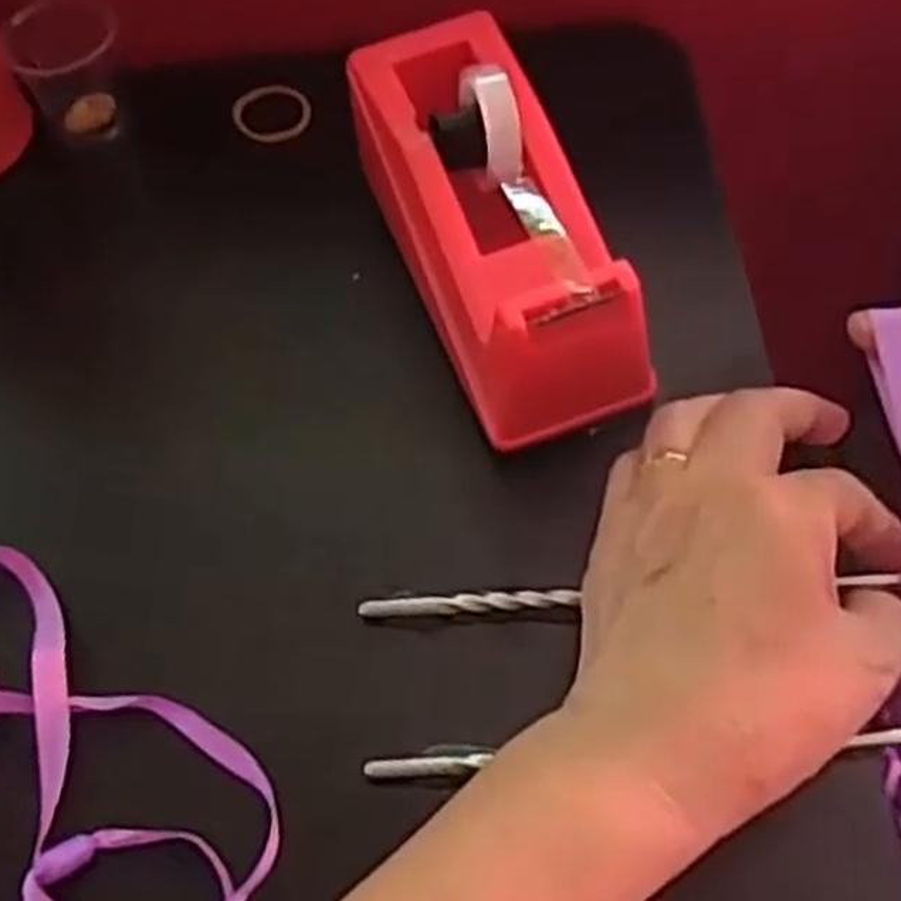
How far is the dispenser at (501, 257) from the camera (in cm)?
39.4
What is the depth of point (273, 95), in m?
0.499
